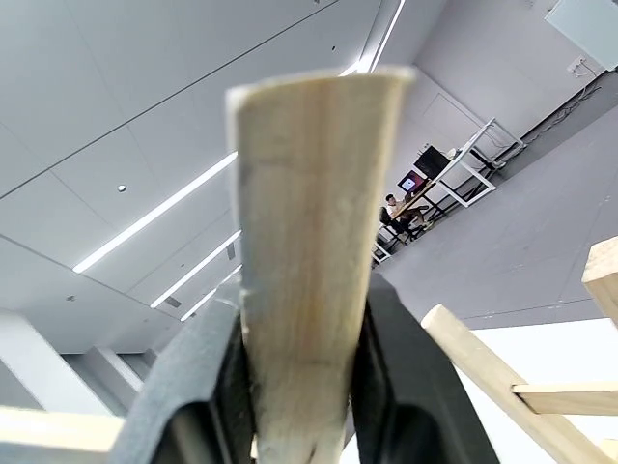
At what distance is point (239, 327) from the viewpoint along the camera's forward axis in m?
0.065

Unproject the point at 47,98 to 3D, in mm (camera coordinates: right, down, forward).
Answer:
(-1307, -762, 1455)

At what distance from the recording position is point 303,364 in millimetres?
63

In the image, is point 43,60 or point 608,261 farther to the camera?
point 43,60

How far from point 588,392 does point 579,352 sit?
25.1 cm

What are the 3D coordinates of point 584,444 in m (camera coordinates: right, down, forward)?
(0.245, 0.172, 0.252)

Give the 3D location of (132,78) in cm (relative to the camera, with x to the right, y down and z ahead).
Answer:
(-101.0, -98.7, 169.1)

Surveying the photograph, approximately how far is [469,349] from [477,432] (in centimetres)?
27.5

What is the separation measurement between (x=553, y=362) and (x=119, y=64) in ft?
7.053

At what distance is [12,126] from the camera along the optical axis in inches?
56.01

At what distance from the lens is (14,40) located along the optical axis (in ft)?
3.888

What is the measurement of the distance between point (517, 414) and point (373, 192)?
1.041ft

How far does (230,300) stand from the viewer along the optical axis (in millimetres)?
71

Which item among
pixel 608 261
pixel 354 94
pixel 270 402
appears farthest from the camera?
pixel 608 261

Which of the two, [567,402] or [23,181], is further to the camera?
[23,181]

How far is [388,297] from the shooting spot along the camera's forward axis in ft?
0.239

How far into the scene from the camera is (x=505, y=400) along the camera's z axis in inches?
10.46

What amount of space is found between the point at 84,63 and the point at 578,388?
2.098 meters

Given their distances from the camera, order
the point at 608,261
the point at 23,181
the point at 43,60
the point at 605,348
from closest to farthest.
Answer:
the point at 608,261 → the point at 605,348 → the point at 43,60 → the point at 23,181

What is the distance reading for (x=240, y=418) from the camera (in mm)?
63

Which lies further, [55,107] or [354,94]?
[55,107]

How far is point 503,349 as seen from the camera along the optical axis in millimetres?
530

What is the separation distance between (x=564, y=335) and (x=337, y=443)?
536 millimetres
